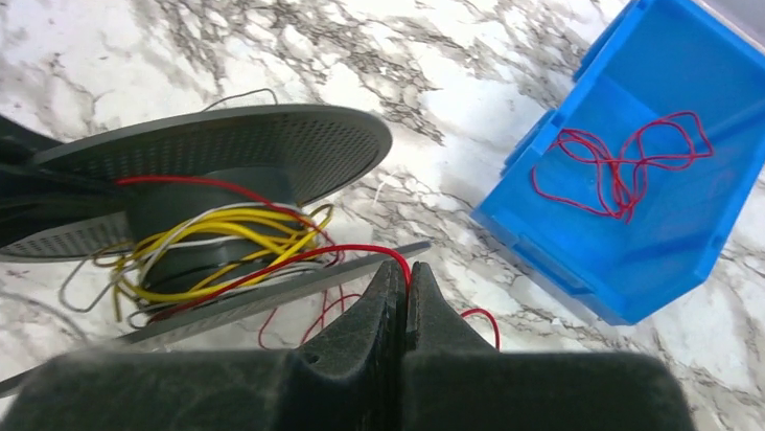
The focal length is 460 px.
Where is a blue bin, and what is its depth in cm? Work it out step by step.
Location: (668, 63)
Edge pixels: (556, 284), (741, 39)
Size in pixels = sqrt((741 - 556)^2 + (284 - 39)^2) = 307 px
Real size: about 25.1 cm
Depth = focal length * real size / size in pixels = 460 * 25.1 / 307 = 37.6 cm
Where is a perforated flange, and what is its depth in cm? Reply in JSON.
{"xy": [326, 142], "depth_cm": 21.3}
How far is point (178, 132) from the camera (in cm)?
15.3
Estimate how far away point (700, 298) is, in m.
0.429
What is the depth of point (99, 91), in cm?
38.2
